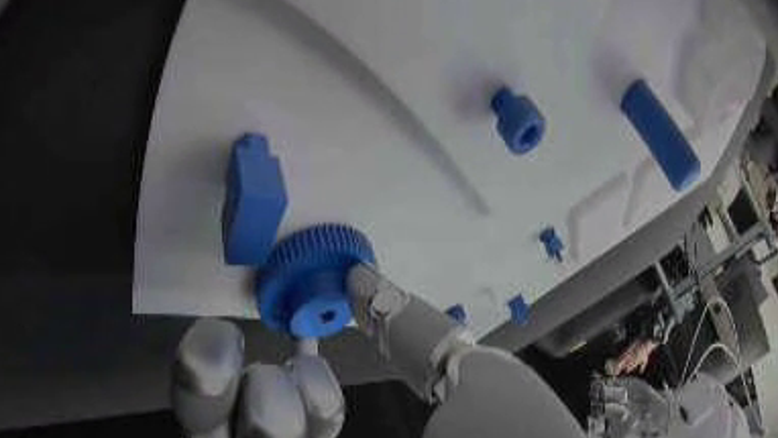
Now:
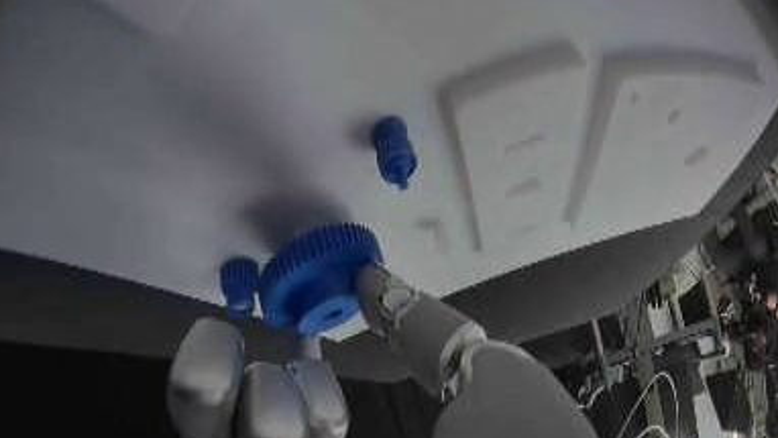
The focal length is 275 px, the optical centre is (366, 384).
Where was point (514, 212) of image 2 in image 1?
[595, 240]
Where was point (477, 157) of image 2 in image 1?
[582, 229]
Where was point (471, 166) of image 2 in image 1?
[579, 233]
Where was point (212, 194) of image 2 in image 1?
[463, 274]
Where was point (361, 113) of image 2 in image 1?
[539, 228]
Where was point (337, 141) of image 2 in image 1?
[525, 241]
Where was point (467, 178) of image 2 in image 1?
[575, 237]
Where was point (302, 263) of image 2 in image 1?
moved
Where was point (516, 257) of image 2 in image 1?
[594, 255]
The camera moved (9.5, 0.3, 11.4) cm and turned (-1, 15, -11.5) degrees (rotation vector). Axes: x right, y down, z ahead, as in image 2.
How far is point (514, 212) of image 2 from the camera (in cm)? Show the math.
Match in image 1: (595, 240)
Lens distortion: too large to triangulate
Depth by eye ≈ 12.9 cm
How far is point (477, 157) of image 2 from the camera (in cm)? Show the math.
Match in image 1: (582, 229)
Lens distortion: too large to triangulate
Depth by eye ≈ 9.2 cm
